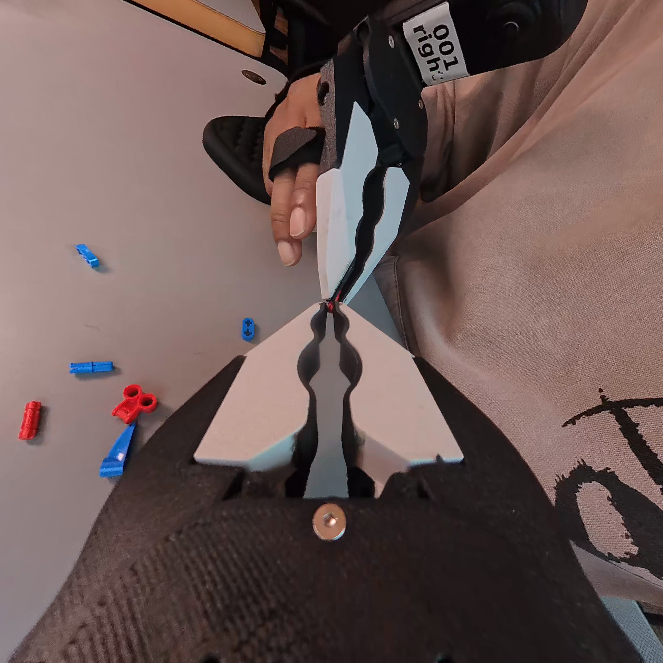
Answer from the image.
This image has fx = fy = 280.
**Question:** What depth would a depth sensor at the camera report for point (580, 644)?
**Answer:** 1.5 in

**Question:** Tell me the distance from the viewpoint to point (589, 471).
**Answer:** 5.8 in

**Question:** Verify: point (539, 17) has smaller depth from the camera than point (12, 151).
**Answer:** yes

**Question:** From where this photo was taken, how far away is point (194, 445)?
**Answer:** 2.6 in

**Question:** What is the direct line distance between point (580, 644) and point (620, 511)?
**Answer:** 6.2 in

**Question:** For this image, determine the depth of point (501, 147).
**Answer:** 9.3 in

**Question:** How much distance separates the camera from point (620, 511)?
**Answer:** 5.5 in

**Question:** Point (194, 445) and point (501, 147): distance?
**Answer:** 12.0 in

